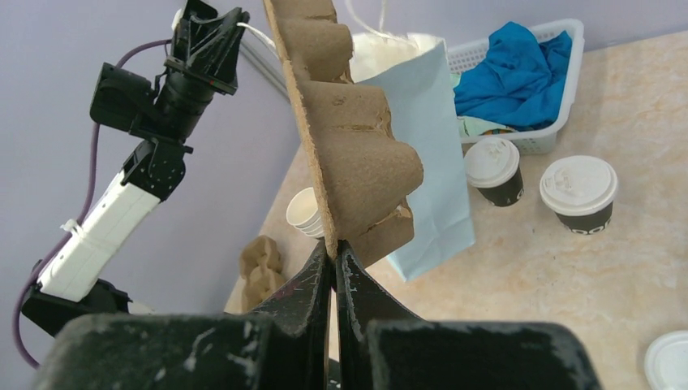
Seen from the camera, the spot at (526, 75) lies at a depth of 63.5 cm.
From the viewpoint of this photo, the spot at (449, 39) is 78.9 cm away.
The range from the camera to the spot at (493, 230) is 62.4 cm.
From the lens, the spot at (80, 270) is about 46.8 cm away.
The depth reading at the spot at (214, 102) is 99.2 cm.
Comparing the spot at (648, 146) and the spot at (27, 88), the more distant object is the spot at (27, 88).
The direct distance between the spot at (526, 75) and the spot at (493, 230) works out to 28.9 cm.
